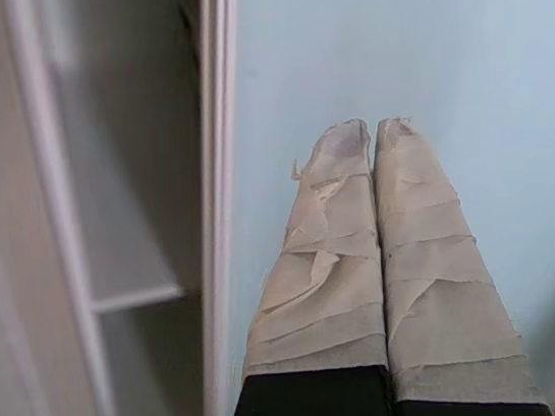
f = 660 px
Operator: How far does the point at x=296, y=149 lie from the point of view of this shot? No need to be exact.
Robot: About 57 centimetres
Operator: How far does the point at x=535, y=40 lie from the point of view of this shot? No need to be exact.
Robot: About 58 centimetres
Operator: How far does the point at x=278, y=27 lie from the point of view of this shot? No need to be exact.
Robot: About 49 centimetres
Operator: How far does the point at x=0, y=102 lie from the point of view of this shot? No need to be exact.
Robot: About 47 centimetres
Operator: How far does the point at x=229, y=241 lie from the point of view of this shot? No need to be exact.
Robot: About 62 centimetres
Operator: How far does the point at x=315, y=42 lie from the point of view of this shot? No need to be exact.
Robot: About 51 centimetres
